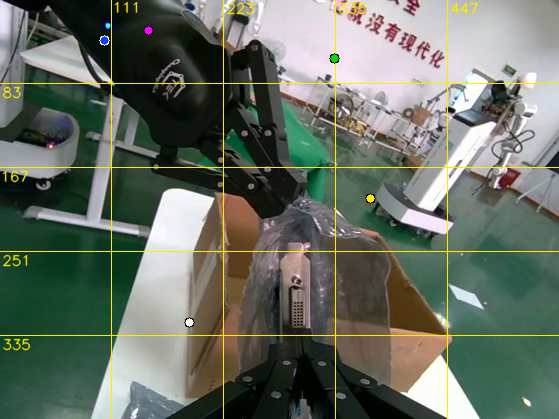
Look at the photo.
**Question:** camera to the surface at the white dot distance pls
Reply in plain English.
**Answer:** Roughly 0.51 meters from the viewpoint.

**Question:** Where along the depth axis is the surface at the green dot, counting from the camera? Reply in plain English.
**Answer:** Estimated at 5.66 meters.

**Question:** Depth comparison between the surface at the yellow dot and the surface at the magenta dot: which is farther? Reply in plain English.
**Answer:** The surface at the yellow dot is the farther one.

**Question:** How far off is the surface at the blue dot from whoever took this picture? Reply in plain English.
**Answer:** Somewhere near 0.21 meters.

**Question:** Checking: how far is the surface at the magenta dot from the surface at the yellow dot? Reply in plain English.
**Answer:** roughly 3.63 meters

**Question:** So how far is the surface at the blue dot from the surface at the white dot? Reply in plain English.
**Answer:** Approximately 0.40 meters.

